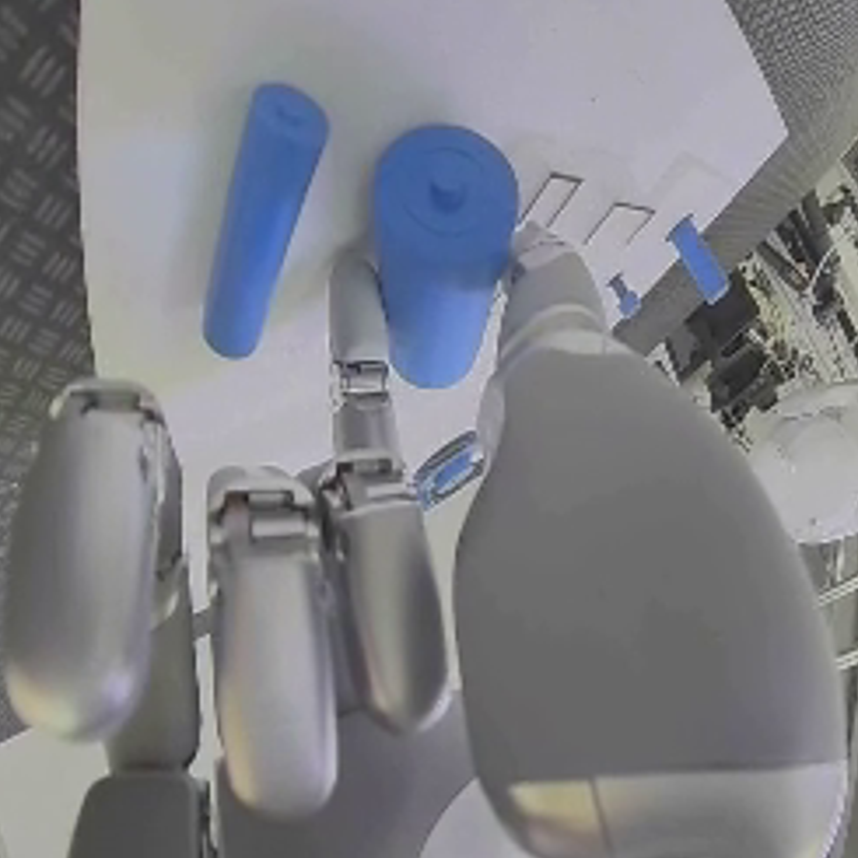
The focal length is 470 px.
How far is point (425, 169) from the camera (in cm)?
10.1
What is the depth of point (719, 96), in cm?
17.4
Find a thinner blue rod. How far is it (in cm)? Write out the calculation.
Pixel: (264, 211)
Endpoints: (230, 354), (296, 89)
Apparent size = √((296 − 230)² + (354 − 89)²) = 273 px
Real size ≈ 4.8 cm
Distance from the camera = focal length × real size / apparent size = 470 × 4.8 / 273 = 8.3 cm
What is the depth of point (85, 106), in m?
0.06
